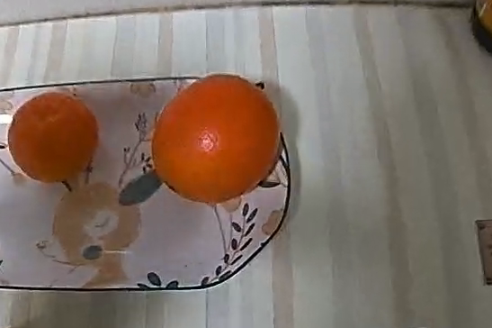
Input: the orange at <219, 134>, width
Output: 2.9 inches
